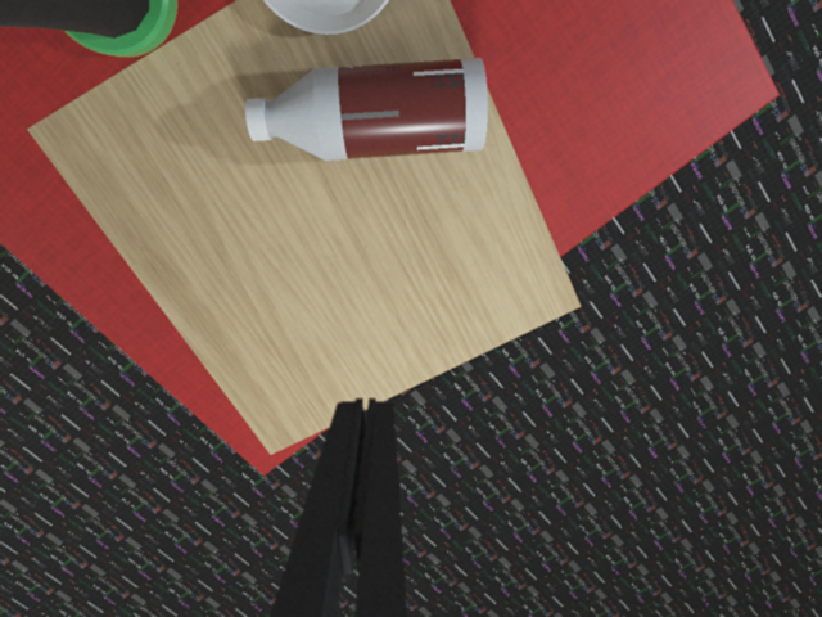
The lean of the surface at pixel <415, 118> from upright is 80 deg.
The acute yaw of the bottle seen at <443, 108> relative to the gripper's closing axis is 3 deg.
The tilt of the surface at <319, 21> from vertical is 42 deg.
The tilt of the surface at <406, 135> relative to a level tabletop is 31 deg.
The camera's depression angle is 69 deg.
